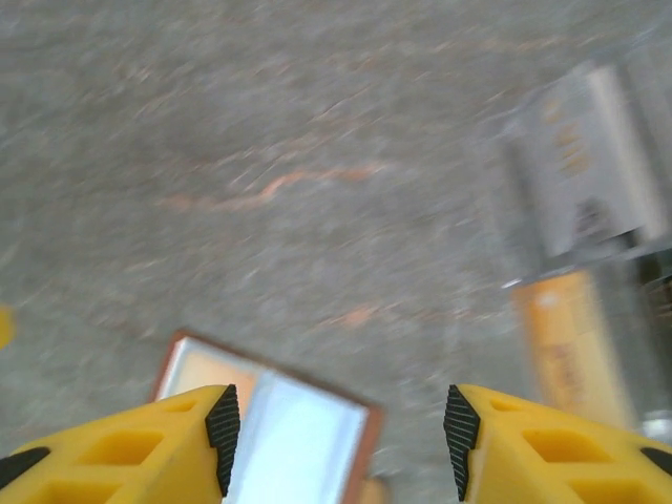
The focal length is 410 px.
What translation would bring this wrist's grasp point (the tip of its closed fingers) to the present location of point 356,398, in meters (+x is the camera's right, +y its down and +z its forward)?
(0.010, 0.061, 0.171)

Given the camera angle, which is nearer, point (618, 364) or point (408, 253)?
point (618, 364)

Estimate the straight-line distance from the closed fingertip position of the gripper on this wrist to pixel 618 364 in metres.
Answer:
0.165

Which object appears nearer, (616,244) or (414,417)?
(616,244)

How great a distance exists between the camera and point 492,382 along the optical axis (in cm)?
24.9

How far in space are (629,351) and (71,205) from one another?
400mm

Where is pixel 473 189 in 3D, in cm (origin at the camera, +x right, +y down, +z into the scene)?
(8.8, -3.9, 27.2)

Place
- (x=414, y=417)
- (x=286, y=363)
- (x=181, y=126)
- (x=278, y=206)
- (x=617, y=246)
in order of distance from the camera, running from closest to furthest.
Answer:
1. (x=617, y=246)
2. (x=414, y=417)
3. (x=286, y=363)
4. (x=278, y=206)
5. (x=181, y=126)

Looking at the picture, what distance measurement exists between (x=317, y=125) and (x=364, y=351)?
16.6 centimetres

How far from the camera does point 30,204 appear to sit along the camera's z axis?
1.150 ft

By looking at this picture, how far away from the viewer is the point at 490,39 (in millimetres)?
289

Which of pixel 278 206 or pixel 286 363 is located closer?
pixel 286 363

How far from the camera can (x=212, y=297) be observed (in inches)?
11.75

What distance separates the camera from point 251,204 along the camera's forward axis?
1.002 feet

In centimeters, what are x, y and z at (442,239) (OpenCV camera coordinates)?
(6.7, -0.6, 27.1)

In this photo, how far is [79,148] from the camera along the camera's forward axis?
0.350 m

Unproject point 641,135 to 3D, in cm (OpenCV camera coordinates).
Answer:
(13.7, -5.1, 18.5)

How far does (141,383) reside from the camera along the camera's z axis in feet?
0.978

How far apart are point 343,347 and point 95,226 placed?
22.7cm

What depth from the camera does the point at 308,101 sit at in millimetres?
311

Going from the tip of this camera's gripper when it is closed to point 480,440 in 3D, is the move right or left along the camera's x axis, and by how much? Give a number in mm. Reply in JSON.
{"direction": "right", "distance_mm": 25}

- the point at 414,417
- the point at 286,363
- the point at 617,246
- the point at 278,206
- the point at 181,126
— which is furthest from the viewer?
the point at 181,126

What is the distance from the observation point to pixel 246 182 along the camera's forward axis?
310 mm

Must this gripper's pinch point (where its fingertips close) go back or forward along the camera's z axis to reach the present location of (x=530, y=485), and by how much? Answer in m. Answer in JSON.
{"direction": "back", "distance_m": 0.038}

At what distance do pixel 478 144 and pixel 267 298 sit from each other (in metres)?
0.180

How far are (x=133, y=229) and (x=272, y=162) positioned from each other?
0.407 feet

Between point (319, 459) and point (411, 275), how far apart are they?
0.129 m
